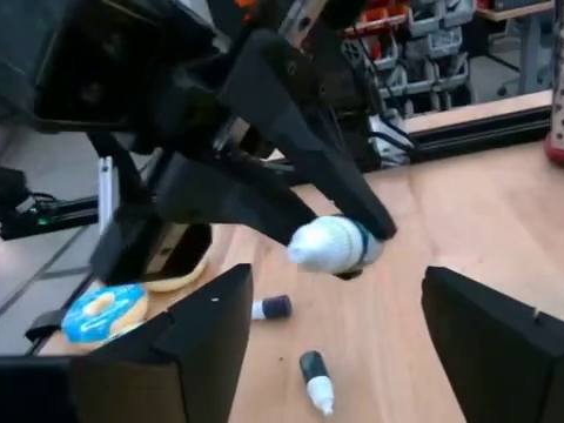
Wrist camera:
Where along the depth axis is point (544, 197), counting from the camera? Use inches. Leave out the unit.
15.6
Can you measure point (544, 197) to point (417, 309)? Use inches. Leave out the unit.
8.3
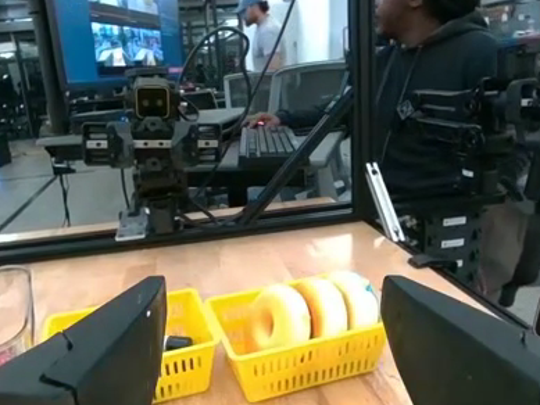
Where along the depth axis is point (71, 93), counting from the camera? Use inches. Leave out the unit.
42.9
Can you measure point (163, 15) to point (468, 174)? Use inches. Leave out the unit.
44.4
